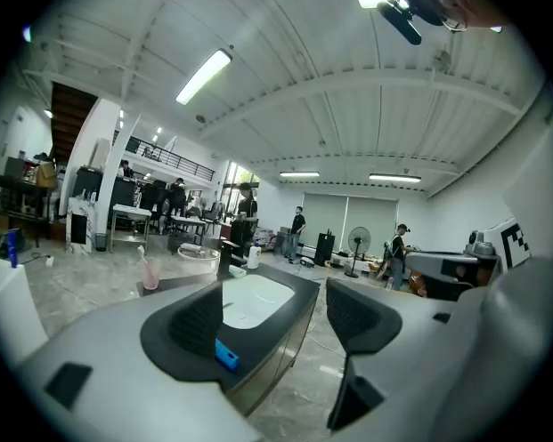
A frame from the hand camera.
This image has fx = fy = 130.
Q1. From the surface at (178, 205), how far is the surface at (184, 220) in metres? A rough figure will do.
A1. about 0.4 metres

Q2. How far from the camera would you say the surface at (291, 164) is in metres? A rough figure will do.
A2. about 3.8 metres

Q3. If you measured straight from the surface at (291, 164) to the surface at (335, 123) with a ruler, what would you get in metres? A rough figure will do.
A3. about 1.9 metres

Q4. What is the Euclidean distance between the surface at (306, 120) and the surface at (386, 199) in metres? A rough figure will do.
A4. about 3.9 metres

